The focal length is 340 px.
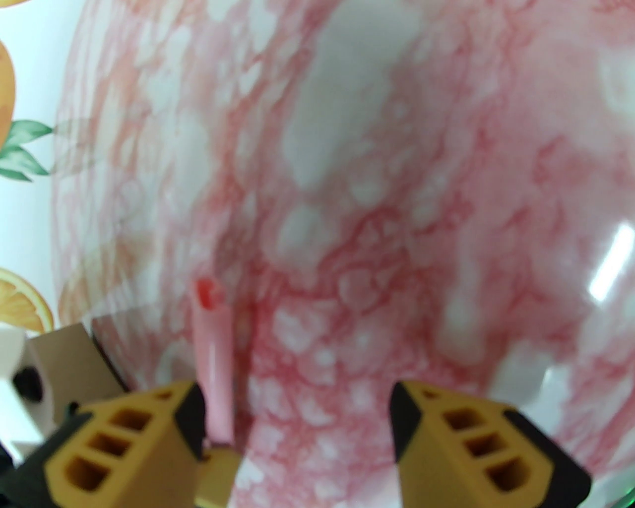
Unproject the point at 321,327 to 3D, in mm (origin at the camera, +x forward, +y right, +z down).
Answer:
(126, 9, 35)

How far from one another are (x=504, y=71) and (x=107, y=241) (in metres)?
0.29

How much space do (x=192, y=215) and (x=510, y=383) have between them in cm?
16.2

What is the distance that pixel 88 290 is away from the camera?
1.037 feet

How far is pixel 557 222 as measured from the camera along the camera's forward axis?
2.79 inches

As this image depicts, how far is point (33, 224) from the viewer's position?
0.44 m

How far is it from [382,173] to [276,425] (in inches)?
5.32

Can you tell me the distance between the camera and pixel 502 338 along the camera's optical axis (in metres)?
0.09

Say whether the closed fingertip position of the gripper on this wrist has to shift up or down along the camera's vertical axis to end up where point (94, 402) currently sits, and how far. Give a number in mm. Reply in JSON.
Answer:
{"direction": "down", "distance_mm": 117}

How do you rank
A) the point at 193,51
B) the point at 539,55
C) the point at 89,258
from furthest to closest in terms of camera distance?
the point at 89,258 > the point at 193,51 > the point at 539,55

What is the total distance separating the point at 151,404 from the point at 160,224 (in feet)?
0.45

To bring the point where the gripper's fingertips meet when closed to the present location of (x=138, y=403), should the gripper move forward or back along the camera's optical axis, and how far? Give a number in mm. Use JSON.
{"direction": "back", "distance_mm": 21}

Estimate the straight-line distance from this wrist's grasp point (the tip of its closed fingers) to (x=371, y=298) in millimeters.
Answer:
43

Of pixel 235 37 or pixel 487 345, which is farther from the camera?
pixel 235 37

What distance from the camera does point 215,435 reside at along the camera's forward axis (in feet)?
0.43

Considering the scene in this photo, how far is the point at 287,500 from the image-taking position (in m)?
0.16

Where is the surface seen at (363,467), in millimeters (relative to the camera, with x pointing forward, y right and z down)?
(124, 31, 107)

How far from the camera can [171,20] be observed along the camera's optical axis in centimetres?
16.1

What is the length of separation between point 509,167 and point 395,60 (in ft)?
0.16

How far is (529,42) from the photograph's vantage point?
0.06m

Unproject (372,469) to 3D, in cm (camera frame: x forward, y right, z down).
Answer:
(12.1, 3.5, 10.7)

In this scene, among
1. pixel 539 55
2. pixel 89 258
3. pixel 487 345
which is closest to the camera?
pixel 539 55

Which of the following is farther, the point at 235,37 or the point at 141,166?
the point at 141,166

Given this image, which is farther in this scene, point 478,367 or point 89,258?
point 89,258

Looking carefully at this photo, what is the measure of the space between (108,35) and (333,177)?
0.28 m

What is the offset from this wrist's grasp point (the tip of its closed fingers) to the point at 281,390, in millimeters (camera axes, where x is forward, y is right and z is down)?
(56, -10, 24)

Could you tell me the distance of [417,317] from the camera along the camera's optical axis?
0.335ft
